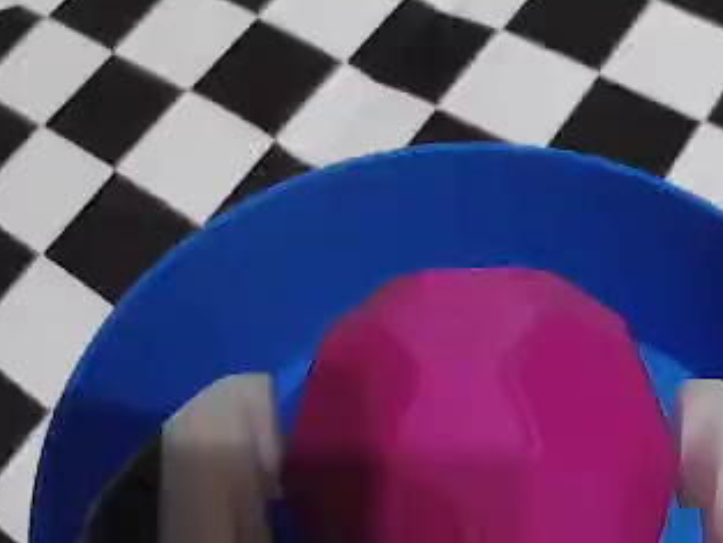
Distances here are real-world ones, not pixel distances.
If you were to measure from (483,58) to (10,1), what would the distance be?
101 mm

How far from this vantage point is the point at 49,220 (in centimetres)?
21.4

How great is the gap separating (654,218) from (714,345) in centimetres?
2.4

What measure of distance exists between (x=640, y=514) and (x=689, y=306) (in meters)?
0.060

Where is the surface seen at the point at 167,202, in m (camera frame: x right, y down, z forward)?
(-0.033, -0.011, 0.213)

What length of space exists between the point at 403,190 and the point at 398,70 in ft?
0.193

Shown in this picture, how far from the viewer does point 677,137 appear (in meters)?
0.206

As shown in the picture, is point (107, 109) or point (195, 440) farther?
point (107, 109)

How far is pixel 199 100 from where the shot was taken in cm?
22.4

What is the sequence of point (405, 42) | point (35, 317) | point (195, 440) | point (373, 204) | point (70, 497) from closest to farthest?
point (195, 440) < point (70, 497) < point (373, 204) < point (35, 317) < point (405, 42)

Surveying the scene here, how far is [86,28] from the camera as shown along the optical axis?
23.8 cm

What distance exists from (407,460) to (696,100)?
121mm

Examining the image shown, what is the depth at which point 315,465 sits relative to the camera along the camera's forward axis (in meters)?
0.121

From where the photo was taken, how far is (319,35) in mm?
228

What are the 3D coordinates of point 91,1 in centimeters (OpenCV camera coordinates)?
(-5.6, -5.3, 24.3)

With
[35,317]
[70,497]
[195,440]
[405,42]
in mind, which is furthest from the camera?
[405,42]

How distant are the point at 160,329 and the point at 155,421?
1.4 cm

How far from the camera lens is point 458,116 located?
0.214 meters

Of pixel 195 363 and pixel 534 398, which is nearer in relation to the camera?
pixel 534 398

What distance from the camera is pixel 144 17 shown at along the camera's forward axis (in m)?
0.238

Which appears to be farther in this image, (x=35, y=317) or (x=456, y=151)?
(x=35, y=317)

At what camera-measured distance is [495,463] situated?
10.9 centimetres

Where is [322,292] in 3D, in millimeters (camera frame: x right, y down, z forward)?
(-6, 3, 181)
